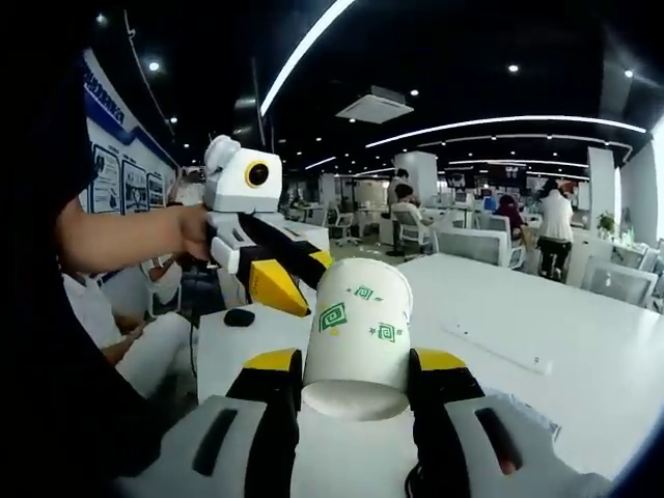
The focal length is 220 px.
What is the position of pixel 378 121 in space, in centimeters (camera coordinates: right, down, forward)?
(49.5, -238.2, 346.9)

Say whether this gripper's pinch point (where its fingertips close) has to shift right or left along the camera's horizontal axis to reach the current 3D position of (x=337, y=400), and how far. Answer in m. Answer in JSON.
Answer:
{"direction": "left", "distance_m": 0.018}

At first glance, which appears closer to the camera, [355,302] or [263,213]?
[355,302]

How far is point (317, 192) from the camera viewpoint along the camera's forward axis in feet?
18.300

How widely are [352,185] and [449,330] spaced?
518.8cm

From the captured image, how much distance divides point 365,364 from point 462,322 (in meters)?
0.543

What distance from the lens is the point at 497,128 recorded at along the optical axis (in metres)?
3.556

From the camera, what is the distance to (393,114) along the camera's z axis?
3.129 m

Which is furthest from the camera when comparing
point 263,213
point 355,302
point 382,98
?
point 382,98

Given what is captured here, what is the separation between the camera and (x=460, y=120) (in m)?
3.417

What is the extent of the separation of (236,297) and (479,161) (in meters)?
6.111

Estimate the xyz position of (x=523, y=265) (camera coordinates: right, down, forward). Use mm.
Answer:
(2032, 139, 2013)

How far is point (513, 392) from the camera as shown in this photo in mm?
259

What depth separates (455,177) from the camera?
3391 millimetres

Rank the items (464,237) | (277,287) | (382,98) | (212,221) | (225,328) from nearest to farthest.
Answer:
(277,287) < (212,221) < (225,328) < (464,237) < (382,98)

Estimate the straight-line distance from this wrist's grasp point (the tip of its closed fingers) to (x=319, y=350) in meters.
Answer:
0.040

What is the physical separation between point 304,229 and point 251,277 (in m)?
2.211

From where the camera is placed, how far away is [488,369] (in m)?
0.338

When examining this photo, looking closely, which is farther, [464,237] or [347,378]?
[464,237]

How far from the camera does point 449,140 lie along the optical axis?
471.0 centimetres

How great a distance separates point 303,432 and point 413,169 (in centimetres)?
535.6

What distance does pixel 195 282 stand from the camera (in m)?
1.582

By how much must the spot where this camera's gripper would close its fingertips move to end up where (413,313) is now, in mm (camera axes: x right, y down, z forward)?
(167, 117, 467)

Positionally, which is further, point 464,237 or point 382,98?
point 382,98

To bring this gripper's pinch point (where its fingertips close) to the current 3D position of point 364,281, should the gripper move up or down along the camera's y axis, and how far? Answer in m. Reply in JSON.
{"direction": "up", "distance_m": 0.039}

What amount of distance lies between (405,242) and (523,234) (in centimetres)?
176.6

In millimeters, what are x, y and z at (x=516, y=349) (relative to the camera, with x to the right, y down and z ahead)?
(385, 224, 370)
